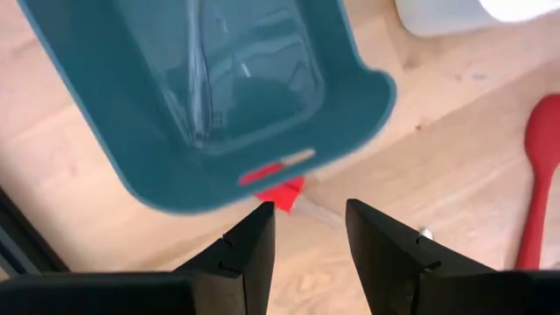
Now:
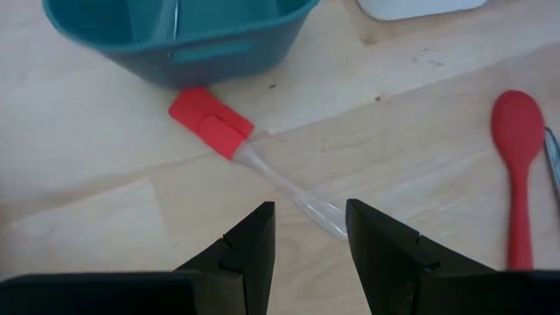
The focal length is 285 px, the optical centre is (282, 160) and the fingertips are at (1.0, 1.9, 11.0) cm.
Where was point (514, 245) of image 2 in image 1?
[525, 242]
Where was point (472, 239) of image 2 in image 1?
[492, 237]
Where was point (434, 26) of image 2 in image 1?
[479, 35]
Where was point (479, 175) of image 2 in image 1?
[507, 181]
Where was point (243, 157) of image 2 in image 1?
[299, 208]
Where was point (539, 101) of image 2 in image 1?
out of view
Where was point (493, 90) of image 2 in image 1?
[534, 95]
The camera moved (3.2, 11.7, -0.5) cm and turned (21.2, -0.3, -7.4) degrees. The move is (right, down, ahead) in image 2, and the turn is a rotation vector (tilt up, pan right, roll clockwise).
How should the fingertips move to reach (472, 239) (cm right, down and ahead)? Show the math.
In image 1: (492, 237)
Lens distortion: small
Without the rotation = (492, 237) rotated by (-21.2, 0.3, 7.4) degrees = (519, 406)
Parallax in y = 406 - 239 = 167 px
Pixels from centre = 406 - 160 = 246 px
Depth = (focal length * move down - pixels from centre * move ahead) / parallax = (285 * 11.7 - 246 * (-0.5)) / 167 = (3334.5 - (-123)) / 167 = 3457.5 / 167 = 20.7 cm
Right of the camera: about 14.0 cm
Down from the camera: about 5.8 cm
From the fingertips = (right, down, depth) - fingertips = (14.0, 5.8, 20.7) - (1.0, 1.9, 11.0) = (13.0, 3.9, 9.7) cm
Would closing now pinch that exact spot? no
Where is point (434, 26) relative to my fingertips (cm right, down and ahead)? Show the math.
In image 1: (479, 35)
Lens distortion: small
Without the rotation = (479, 35) rotated by (-21.2, 0.3, 7.4) degrees = (474, 171)
Parallax in y = 171 - 26 = 145 px
Pixels from centre = 171 - 160 = 11 px
Depth = (focal length * move down - pixels from centre * move ahead) / parallax = (285 * 11.7 - 11 * (-0.5)) / 145 = (3334.5 - (-5.5)) / 145 = 3340 / 145 = 23.0 cm
Right of the camera: about 12.5 cm
Down from the camera: about -11.0 cm
From the fingertips = (right, down, depth) - fingertips = (12.5, -11.0, 23.0) - (1.0, 1.9, 11.0) = (11.5, -12.9, 12.0) cm
Would closing now pinch that exact spot? no
